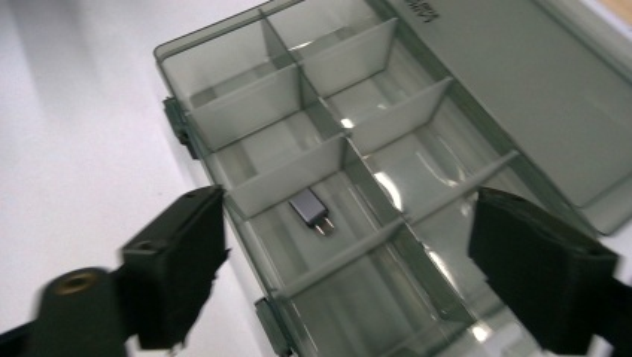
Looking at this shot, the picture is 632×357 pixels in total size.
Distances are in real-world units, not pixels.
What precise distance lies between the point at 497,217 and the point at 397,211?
2.18 inches

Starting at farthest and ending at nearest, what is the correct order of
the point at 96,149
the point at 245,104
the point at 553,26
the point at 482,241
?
the point at 553,26
the point at 96,149
the point at 245,104
the point at 482,241

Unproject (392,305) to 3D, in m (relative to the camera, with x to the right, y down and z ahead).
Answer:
(0.039, 0.064, 0.163)

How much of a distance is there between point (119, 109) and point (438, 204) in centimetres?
20.6

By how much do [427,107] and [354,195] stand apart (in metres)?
0.063

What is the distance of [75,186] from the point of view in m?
0.194

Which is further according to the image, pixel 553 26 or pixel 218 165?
pixel 553 26

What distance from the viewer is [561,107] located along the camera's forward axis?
20.1cm

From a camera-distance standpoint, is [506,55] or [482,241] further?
[506,55]

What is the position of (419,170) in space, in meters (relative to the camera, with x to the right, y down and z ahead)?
(0.061, -0.005, 0.189)

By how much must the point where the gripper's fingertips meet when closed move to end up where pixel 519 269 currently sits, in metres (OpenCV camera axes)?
(0.040, 0.015, -0.035)

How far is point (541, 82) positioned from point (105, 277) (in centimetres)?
25.2

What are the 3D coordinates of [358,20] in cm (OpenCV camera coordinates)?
(3.1, -11.4, 23.2)

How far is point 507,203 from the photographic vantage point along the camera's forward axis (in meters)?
0.083

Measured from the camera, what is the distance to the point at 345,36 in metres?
0.229

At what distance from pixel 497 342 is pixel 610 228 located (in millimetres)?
82

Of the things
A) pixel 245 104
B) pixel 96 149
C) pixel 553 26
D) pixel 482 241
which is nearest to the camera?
pixel 482 241

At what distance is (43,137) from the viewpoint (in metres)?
0.208

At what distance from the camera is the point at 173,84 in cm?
17.5

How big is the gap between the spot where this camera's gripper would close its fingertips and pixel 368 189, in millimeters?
56

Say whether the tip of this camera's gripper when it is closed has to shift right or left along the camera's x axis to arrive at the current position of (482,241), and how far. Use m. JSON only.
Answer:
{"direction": "right", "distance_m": 0.039}

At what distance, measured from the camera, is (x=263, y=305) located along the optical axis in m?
0.134

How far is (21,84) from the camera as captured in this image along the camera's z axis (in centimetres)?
22.4

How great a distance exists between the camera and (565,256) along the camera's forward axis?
6.4cm

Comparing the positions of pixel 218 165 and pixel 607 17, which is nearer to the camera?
pixel 218 165

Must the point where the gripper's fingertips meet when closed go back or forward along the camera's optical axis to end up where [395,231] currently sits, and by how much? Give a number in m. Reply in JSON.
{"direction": "forward", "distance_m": 0.038}

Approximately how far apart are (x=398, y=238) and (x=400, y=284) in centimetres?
2.7
